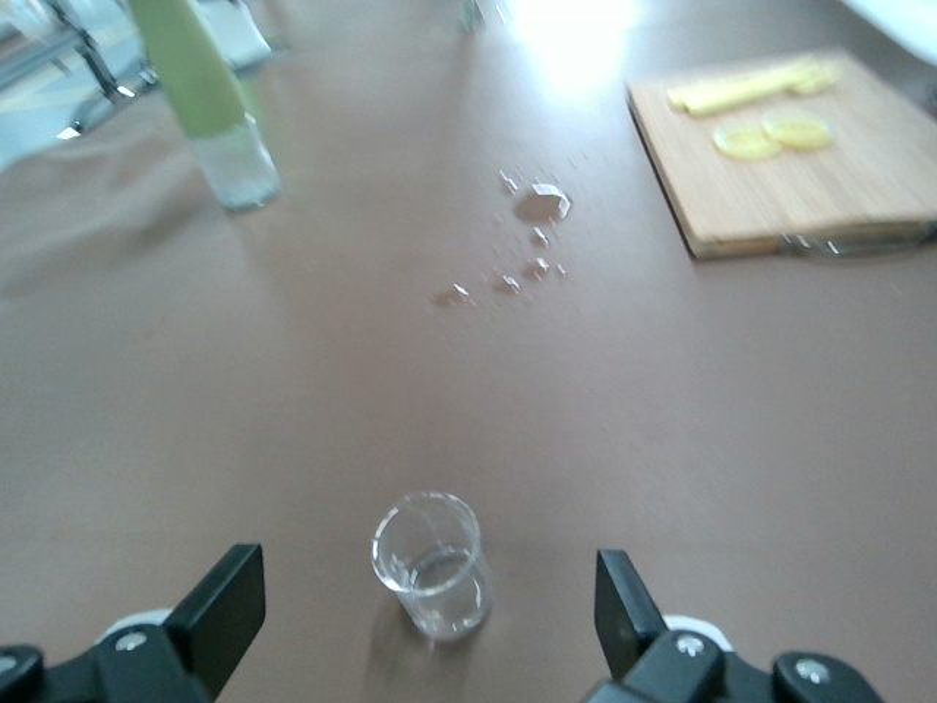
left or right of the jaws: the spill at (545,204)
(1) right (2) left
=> (1)
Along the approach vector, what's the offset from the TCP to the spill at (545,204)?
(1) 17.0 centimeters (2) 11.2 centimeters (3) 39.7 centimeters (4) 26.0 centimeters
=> (3)
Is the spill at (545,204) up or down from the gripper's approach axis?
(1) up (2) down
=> (1)
